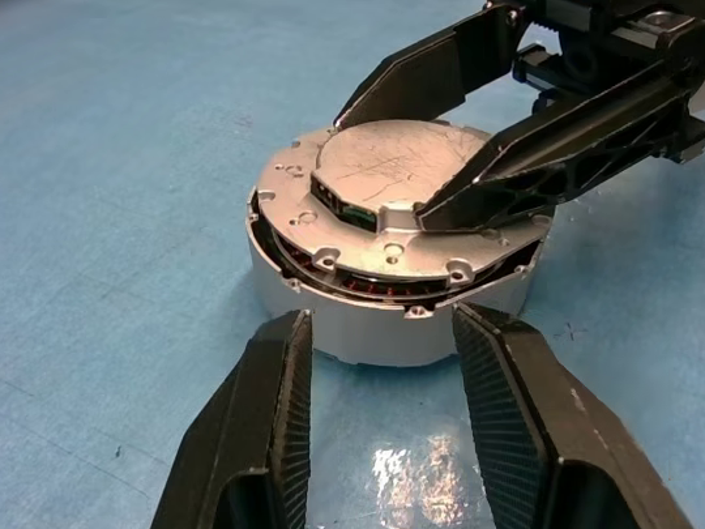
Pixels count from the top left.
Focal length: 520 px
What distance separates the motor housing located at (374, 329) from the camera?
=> 13.8 cm
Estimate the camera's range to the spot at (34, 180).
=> 22.8 cm
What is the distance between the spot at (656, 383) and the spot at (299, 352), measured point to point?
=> 12.4 cm
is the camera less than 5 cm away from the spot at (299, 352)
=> no
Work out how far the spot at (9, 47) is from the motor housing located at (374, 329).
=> 35.7 cm
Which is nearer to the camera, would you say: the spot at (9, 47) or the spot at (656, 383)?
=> the spot at (656, 383)
